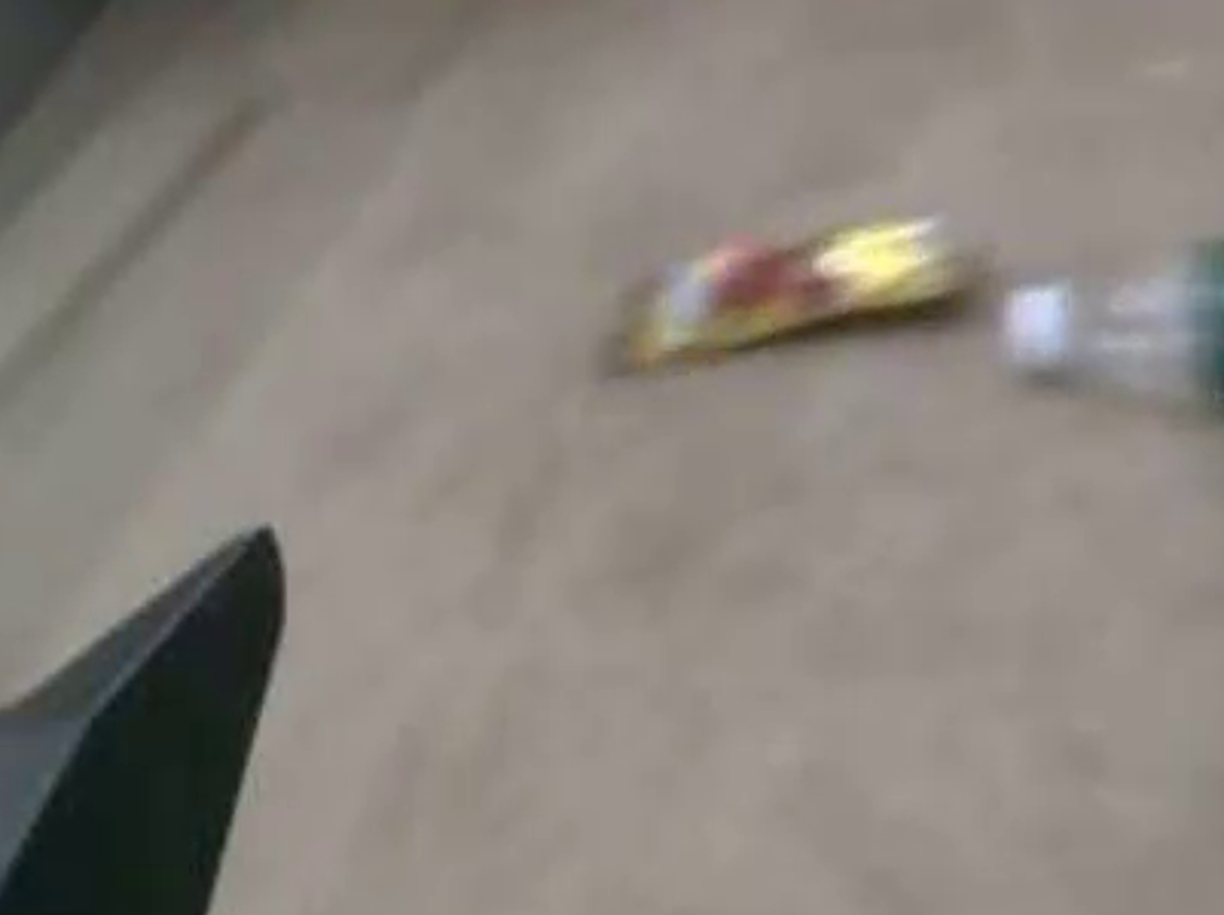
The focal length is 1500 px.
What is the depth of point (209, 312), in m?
0.96
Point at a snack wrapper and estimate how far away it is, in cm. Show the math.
Position in the image: (749, 294)
Edge pixels: (621, 319), (966, 251)
Size in the image = √((966 − 621)² + (319 − 251)²) = 352 px
Real size ≈ 19.7 cm
Distance from the camera = focal length × real size / size in the image = 1500 × 19.7 / 352 = 83.9 cm
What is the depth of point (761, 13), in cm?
109.1
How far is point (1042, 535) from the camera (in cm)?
67.8
